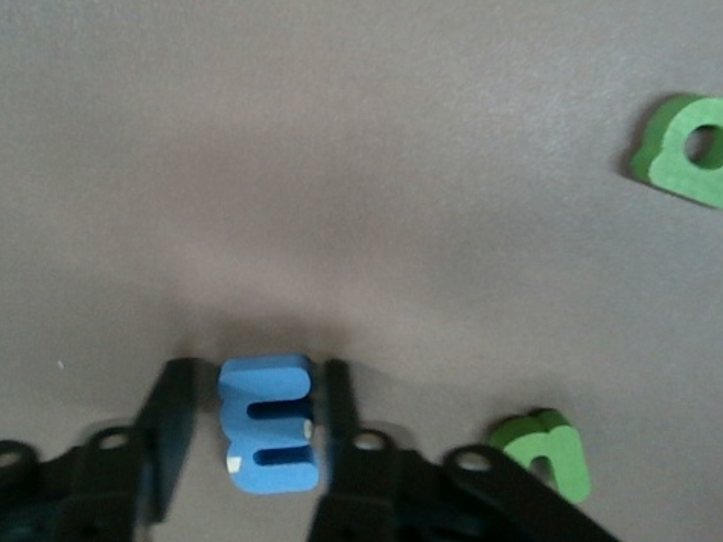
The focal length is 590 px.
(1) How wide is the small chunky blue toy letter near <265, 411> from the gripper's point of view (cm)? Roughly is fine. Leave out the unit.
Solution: 2
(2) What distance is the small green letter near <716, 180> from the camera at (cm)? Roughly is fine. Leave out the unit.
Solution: 14
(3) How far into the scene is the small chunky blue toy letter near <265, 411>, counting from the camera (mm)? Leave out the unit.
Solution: 154
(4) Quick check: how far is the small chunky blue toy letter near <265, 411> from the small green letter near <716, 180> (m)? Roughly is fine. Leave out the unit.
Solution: 0.12
